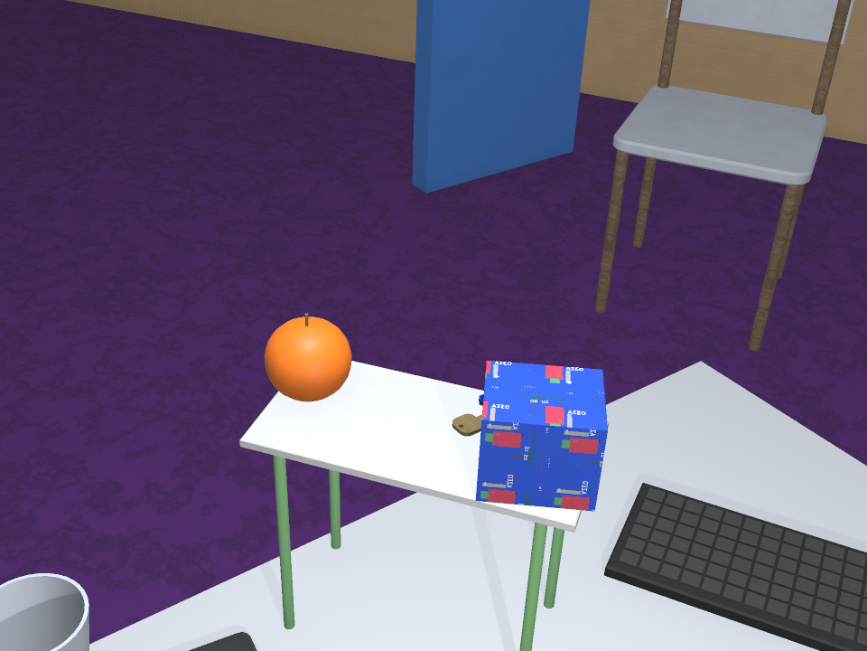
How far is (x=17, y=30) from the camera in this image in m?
4.283

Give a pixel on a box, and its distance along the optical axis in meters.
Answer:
[542, 436], 0.690 meters

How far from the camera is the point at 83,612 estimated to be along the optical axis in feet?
2.595

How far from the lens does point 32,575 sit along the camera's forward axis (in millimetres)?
800

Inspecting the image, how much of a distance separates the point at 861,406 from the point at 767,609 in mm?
1537

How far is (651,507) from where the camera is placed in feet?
3.306

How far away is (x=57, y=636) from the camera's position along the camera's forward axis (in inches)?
32.50

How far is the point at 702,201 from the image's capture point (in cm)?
314.2

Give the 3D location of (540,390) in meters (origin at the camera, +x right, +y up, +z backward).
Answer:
(0.074, -0.045, -0.717)

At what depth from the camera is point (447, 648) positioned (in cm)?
87.7

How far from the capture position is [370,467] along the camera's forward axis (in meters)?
0.754

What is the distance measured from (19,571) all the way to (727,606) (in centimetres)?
133.7

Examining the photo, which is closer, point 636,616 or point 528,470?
point 528,470

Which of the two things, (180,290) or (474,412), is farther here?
(180,290)

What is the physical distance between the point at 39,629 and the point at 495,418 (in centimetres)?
41.8

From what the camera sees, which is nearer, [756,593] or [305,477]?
[756,593]

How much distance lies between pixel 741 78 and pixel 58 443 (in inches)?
103.93

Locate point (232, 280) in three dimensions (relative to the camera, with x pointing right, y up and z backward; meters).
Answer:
(-0.515, 0.115, -2.652)
